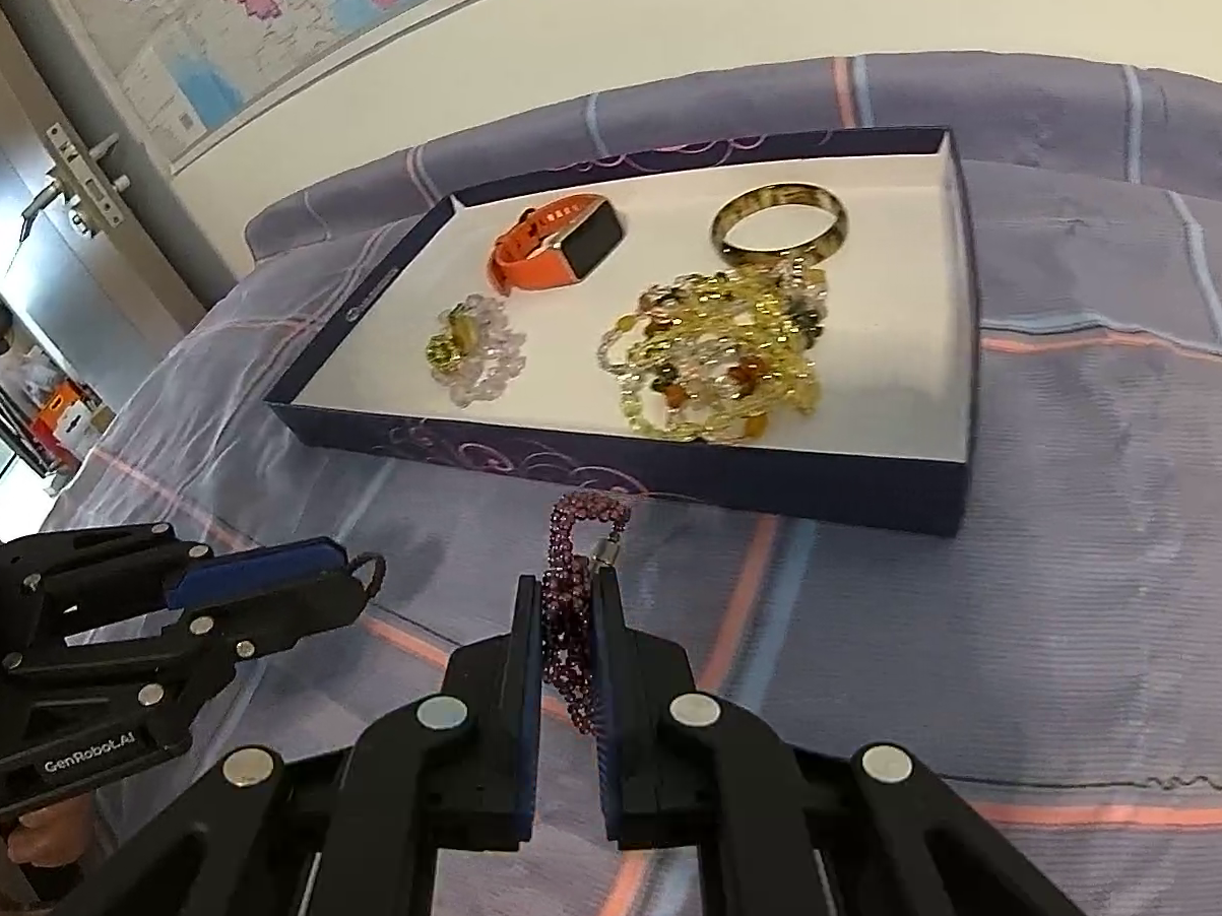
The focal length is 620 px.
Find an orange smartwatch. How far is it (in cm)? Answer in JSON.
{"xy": [555, 243], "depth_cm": 27.8}
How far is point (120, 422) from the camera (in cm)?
47.4
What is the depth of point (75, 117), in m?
0.59
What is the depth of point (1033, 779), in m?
0.09
